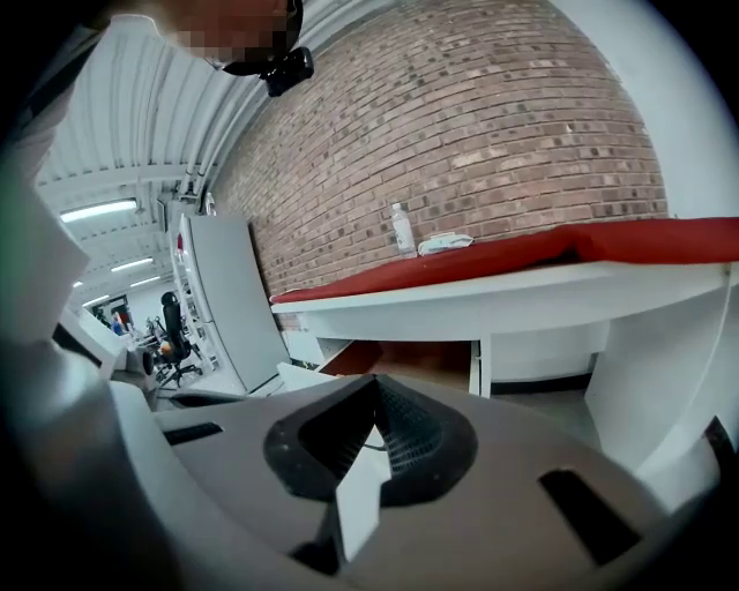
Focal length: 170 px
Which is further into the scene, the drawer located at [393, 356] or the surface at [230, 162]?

The surface at [230, 162].

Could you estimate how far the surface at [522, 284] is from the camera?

102 mm.

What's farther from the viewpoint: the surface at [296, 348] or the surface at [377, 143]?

The surface at [296, 348].

